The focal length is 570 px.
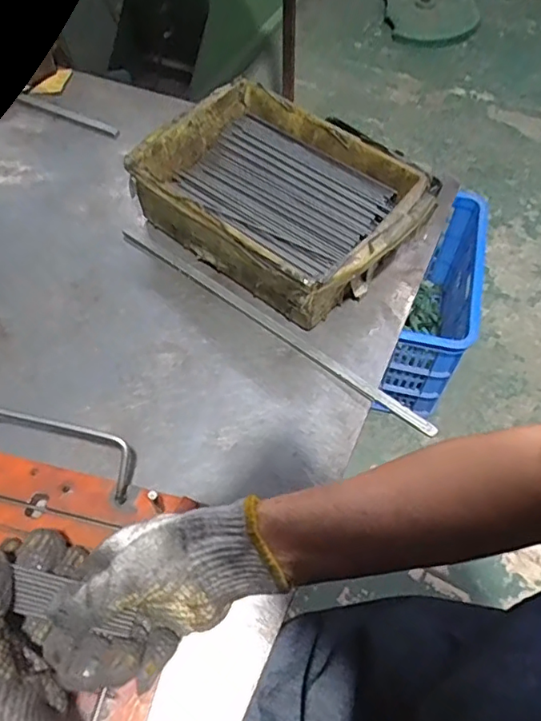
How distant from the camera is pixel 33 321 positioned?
0.53 meters

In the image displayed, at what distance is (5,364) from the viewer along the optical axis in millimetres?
498

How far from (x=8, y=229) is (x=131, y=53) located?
1786 millimetres

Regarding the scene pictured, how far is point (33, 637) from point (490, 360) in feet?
3.87

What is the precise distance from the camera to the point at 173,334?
1.704ft

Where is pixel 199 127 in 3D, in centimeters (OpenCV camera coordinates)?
(-7.3, -24.0, 58.1)

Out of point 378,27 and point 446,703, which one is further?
point 378,27

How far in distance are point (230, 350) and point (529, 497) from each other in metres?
0.28

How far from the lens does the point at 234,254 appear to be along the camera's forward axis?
1.648 feet

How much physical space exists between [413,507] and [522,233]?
138.3 centimetres

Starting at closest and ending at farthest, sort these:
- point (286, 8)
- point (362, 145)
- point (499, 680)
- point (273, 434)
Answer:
1. point (499, 680)
2. point (273, 434)
3. point (362, 145)
4. point (286, 8)

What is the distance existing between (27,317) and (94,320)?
6.4 centimetres

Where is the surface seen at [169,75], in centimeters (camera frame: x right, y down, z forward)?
(-32.2, -90.6, 179.6)

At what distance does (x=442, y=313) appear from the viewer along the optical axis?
1341mm

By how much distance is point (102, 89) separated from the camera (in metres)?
0.71

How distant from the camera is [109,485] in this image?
1.418 ft

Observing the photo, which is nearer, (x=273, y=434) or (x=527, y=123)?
(x=273, y=434)

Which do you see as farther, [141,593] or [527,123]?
[527,123]

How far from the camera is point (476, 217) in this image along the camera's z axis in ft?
3.90

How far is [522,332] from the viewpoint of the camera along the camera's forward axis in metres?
1.35

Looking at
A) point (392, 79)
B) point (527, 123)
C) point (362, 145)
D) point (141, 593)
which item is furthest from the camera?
point (392, 79)

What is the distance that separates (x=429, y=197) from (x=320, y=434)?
0.24 meters

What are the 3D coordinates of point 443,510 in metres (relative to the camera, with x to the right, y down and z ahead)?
(0.103, 0.089, 0.336)
